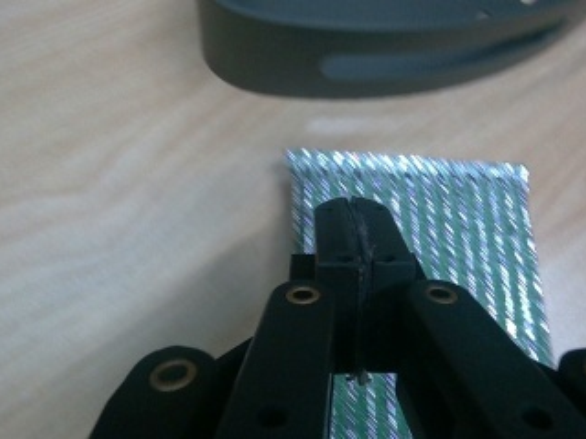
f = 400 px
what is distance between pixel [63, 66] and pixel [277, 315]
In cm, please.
About 15.5 centimetres apart.
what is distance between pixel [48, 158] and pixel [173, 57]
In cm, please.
About 6.4 centimetres apart.
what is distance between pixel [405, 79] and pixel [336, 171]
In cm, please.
About 5.8 centimetres apart.
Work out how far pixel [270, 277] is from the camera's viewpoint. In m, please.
Roughly 0.142 metres from the viewpoint.
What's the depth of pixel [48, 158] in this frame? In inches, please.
It's roughly 6.0 inches from the lens.
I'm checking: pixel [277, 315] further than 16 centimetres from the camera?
No.
